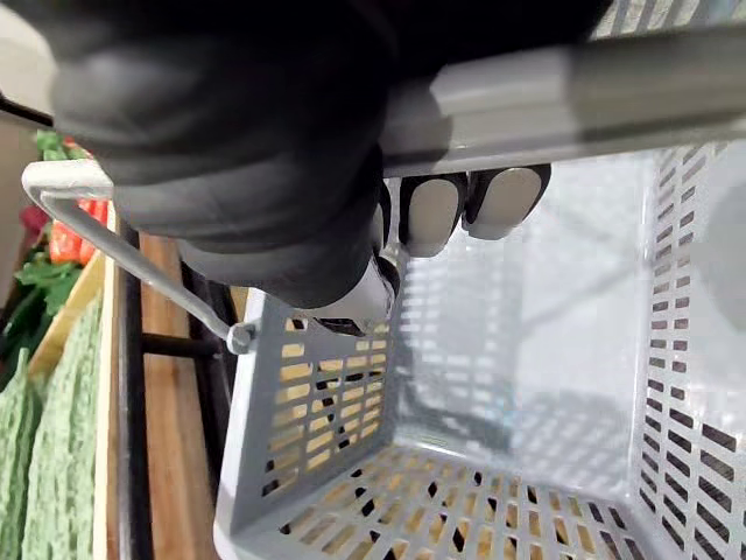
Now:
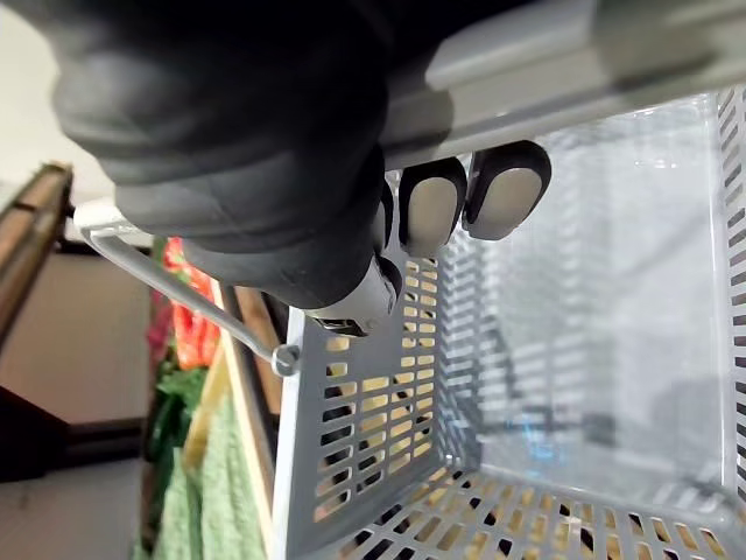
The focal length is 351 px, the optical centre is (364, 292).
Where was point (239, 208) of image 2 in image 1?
on the gripper
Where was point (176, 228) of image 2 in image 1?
on the gripper
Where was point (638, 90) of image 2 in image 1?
on the gripper
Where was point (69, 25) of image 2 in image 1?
on the gripper
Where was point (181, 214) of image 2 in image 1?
on the gripper
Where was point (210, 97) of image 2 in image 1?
on the gripper
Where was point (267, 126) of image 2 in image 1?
on the gripper
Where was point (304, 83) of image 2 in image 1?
on the gripper
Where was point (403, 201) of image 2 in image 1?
on the gripper
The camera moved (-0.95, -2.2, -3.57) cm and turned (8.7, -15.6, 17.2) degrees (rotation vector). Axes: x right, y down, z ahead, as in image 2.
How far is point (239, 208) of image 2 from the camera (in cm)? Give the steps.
Match in image 1: it moves with the camera, so can't triangulate
Depth ~ 5.6 cm
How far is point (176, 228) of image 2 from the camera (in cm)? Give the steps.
Match in image 1: it moves with the camera, so can't triangulate
Depth ~ 6.1 cm
